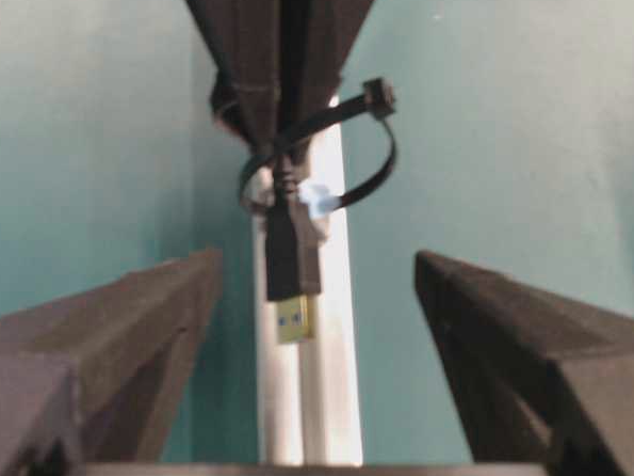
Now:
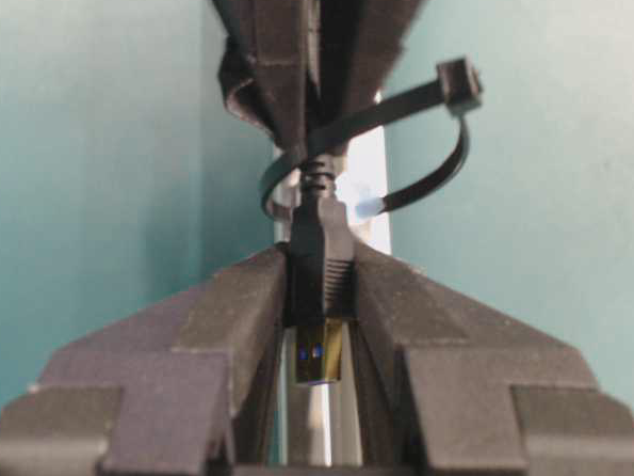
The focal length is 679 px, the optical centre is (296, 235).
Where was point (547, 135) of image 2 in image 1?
[482, 152]
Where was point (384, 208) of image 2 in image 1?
[340, 205]
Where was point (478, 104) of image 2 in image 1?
[394, 111]
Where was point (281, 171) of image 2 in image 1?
[254, 167]
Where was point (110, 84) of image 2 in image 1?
[116, 114]
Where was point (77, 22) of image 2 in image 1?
[88, 64]
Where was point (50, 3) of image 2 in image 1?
[66, 48]
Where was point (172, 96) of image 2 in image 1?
[168, 123]
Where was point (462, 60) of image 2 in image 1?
[381, 80]
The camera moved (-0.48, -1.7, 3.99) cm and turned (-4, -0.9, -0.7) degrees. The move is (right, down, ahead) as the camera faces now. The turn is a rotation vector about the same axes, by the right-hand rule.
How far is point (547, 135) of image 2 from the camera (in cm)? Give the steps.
Match in image 1: (482, 152)
Lens distortion: small
Without the rotation = (482, 152) rotated by (4, 0.9, 0.7) degrees = (497, 105)
Shift in x = 497 - 547 = -50 px
Pixels from centre = 497 - 296 = 201 px
Depth = (focal length · move right - pixels from centre · move ahead) / shift = (679 · (-0.48) - 201 · 3.99) / (-50) = (-325.92 - 801.99) / (-50) = -1127.91 / (-50) = 22.6 cm
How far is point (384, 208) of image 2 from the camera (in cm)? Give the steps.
Match in image 1: (340, 205)
Lens distortion: small
Without the rotation = (340, 205) rotated by (4, 0.9, 0.7) degrees = (352, 158)
Shift in y = 158 - 208 = -50 px
Pixels from centre = 158 - 235 = -77 px
Depth = (focal length · move down - pixels from centre · move ahead) / shift = (679 · (-1.7) - (-77) · 3.99) / (-50) = (-1154.3 - (-307.23)) / (-50) = -847.07 / (-50) = 16.9 cm
